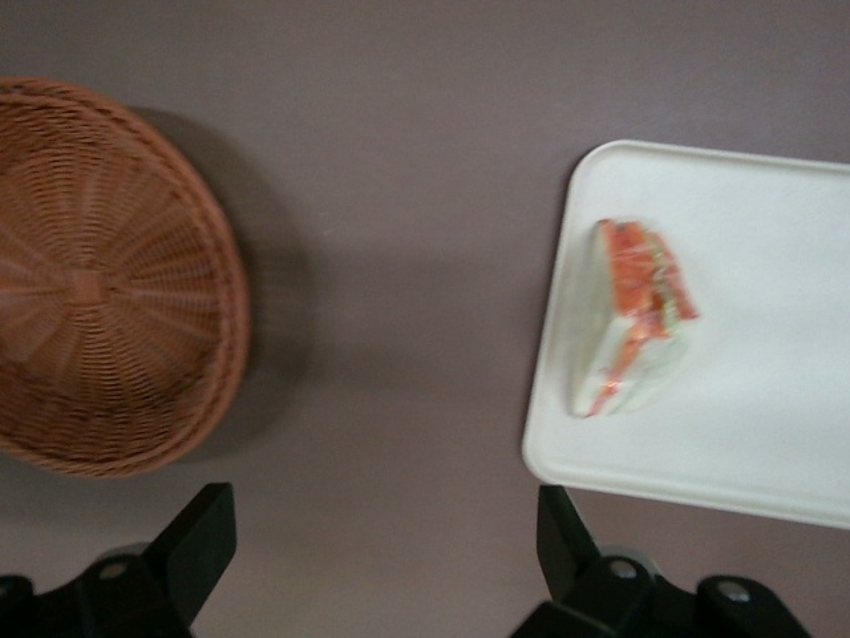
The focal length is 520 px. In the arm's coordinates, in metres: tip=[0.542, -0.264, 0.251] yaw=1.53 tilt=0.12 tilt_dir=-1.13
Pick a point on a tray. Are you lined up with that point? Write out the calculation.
Tray: pixel (759, 399)
Going straight down, the gripper lands at: (445, 322)
Gap right in the picture ~ 0.242 m
Gap up in the picture ~ -0.058 m
Picture right, in the arm's axes = (cos(yaw), sin(yaw)) = (cos(1.53), sin(1.53)) = (0.041, 0.999)
Picture up, in the arm's axes = (-sin(yaw), cos(yaw)) = (-0.999, 0.041)
Move = gap right * picture right + gap up * picture up = 0.242 * (0.041, 0.999) + (-0.058) * (-0.999, 0.041) = (0.068, 0.239) m
Goal = tip + move = (0.542, -0.264) + (0.068, 0.239) = (0.610, -0.025) m
Length of the move = sqrt(0.068**2 + 0.239**2) = 0.248 m
Lined up (within 0.02 m)? 0.248 >= 0.02, so no
